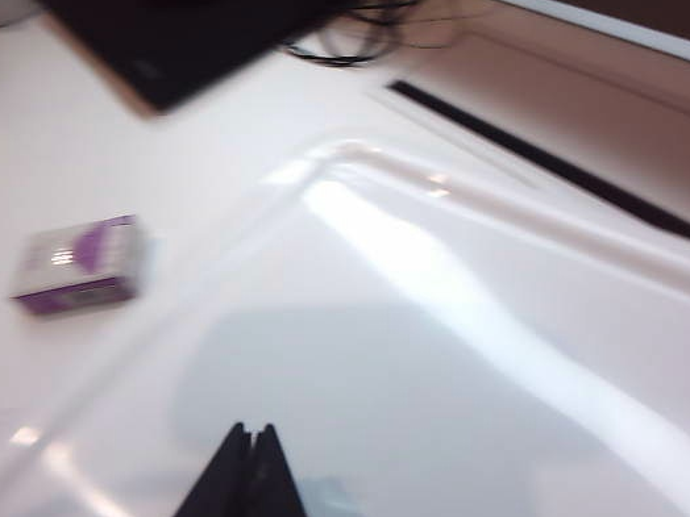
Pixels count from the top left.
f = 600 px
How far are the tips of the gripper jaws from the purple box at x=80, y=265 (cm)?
30.0
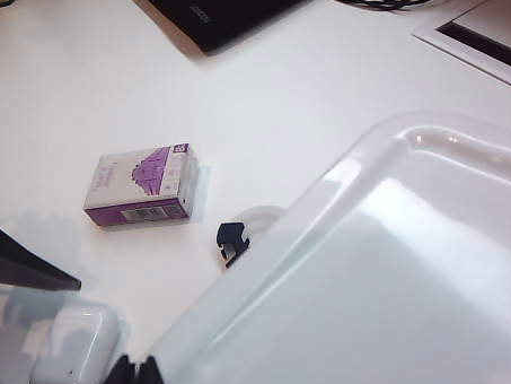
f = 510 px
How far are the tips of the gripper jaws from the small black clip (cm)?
21.9
